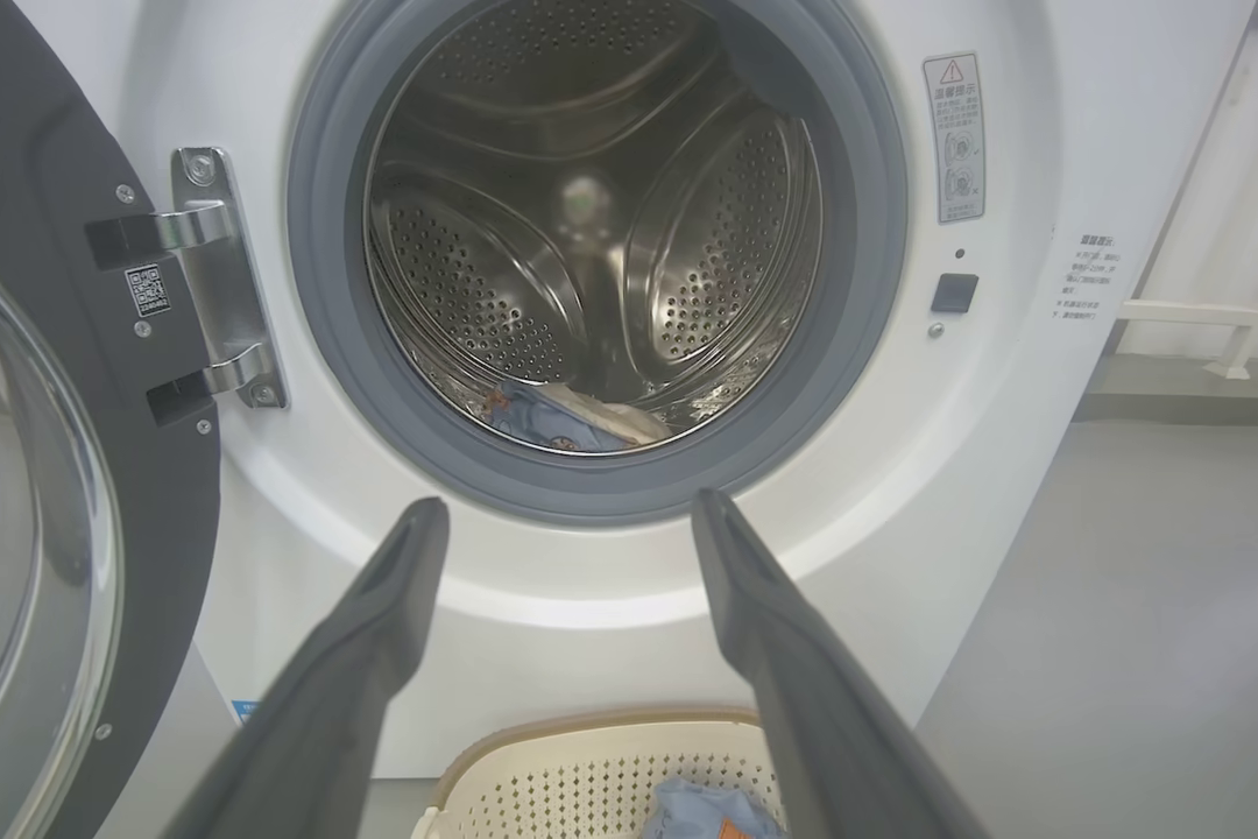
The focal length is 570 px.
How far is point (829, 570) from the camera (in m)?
0.397
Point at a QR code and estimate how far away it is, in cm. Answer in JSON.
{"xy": [147, 289], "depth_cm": 24.8}
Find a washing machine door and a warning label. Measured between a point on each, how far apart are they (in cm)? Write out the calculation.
Washing machine door: pixel (72, 175), depth ~ 21.2 cm
Warning label: pixel (953, 138), depth ~ 28.3 cm
Offset across the image ~ 39.0 cm
Depth offset = 28.3 - 21.2 = 7.1 cm
Distance = sqrt(offset across the image**2 + depth offset**2) = sqrt(39.0**2 + 7.1**2) = 39.6 cm
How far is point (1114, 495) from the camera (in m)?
0.905
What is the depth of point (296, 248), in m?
0.299
